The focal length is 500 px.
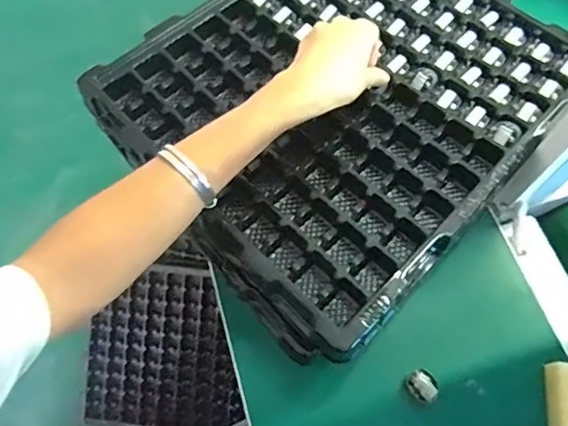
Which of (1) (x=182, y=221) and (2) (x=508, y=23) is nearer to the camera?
(1) (x=182, y=221)

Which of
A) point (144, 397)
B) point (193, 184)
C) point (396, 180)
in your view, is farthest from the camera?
point (144, 397)

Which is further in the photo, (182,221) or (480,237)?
(480,237)

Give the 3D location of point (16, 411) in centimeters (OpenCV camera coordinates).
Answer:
(-55.8, 41.1, 109.7)

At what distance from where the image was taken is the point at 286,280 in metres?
0.402

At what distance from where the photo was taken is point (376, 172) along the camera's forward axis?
0.460m

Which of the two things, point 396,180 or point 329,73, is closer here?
point 329,73

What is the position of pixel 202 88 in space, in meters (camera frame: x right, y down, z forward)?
(-0.081, -0.126, 0.495)

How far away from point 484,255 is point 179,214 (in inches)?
12.08

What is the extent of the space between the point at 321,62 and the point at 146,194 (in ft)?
0.565

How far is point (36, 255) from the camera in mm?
341

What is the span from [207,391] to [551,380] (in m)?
0.344

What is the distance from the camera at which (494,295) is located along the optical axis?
1.584 ft

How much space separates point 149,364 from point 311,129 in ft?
1.012

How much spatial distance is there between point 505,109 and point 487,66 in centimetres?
5.7

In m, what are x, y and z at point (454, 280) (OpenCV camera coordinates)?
(0.171, 0.067, 0.495)

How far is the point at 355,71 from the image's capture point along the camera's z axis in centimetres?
40.8

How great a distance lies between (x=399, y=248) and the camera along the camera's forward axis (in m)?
0.438

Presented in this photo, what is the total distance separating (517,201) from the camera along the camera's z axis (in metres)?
0.495

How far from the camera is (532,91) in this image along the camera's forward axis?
1.542 ft

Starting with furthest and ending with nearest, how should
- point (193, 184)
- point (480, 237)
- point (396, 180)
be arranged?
point (480, 237), point (396, 180), point (193, 184)

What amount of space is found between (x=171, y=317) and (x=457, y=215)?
31.7 cm

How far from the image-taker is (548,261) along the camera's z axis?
20.54 inches
